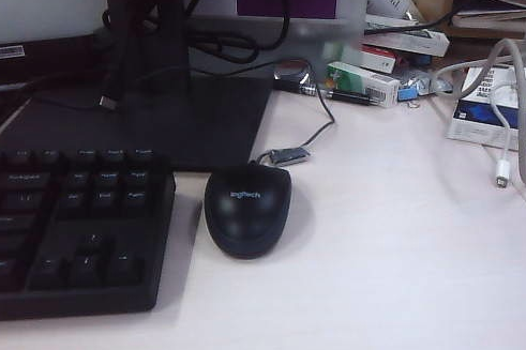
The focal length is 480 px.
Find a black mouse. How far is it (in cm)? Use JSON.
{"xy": [248, 197], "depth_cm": 32.9}
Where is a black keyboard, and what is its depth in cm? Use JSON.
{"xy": [61, 234], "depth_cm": 29.3}
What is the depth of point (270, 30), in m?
0.55
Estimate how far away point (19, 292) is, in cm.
26.2
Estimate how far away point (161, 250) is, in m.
0.31
